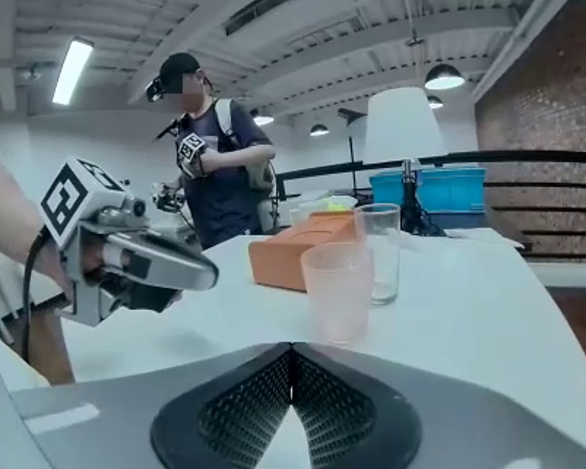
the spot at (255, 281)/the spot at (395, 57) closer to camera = the spot at (255, 281)
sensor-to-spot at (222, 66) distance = 311 cm
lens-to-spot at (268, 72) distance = 347 cm
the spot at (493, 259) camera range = 32 cm
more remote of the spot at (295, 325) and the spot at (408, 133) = the spot at (408, 133)
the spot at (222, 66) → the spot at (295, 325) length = 425 cm
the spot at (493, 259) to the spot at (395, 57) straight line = 493 cm
